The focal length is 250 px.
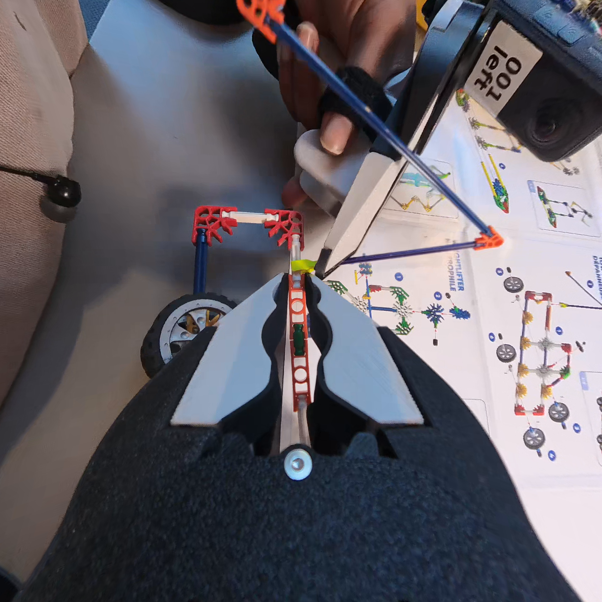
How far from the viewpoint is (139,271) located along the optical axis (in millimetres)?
158

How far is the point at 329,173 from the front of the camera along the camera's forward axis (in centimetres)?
13.5

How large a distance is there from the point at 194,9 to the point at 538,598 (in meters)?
0.35

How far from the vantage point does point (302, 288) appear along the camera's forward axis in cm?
14.1

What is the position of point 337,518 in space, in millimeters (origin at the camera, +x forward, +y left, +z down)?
(44, -6, 38)

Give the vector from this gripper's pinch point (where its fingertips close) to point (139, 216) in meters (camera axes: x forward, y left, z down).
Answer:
(0.014, 0.107, -0.041)

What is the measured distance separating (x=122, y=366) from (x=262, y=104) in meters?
0.22

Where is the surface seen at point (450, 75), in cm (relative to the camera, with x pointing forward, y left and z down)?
(12.4, -7.4, -11.1)

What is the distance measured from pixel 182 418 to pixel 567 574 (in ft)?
0.85

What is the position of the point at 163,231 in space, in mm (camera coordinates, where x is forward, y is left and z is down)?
(167, 91, -46)

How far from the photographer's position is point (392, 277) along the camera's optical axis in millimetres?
188

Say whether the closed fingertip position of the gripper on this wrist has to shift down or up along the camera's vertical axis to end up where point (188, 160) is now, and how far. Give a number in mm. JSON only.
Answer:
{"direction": "up", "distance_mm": 87}

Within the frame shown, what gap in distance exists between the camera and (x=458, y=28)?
4.28 inches

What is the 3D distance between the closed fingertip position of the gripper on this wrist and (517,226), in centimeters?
20.6

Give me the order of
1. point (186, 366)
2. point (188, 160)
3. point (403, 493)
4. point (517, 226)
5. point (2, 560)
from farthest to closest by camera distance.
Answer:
point (517, 226), point (188, 160), point (2, 560), point (186, 366), point (403, 493)

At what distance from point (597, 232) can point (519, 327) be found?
13.8cm

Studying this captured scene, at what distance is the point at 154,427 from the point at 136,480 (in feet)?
0.04

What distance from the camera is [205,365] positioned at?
0.08m

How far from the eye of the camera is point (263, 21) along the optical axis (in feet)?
0.30

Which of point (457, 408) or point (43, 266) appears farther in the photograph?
point (43, 266)

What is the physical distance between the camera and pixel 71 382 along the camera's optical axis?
0.452 ft

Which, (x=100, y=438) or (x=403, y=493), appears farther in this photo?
(x=100, y=438)

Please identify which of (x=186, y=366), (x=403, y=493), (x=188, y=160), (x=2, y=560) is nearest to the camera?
(x=403, y=493)

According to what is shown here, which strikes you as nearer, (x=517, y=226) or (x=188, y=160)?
(x=188, y=160)

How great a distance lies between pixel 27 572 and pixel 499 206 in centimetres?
38.0

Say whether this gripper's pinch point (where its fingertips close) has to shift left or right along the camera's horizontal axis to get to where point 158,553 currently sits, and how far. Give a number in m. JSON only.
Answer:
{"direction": "left", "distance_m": 0.023}

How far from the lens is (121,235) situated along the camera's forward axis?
0.16m
